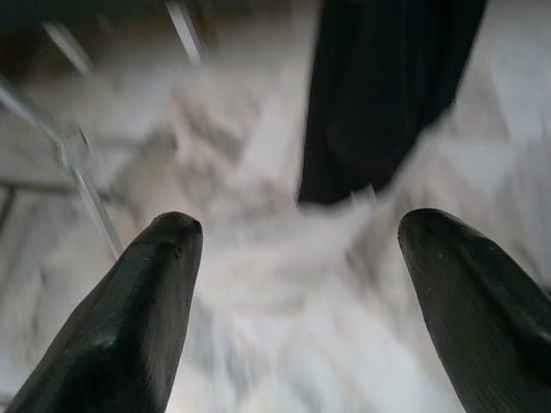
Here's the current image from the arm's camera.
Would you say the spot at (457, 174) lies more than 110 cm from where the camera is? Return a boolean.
False
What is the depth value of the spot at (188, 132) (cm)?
97 cm.
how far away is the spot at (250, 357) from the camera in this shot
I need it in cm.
69 cm.
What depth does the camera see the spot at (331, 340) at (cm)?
67 cm.
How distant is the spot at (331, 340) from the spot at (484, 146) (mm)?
563 mm.
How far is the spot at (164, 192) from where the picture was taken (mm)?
887 mm.
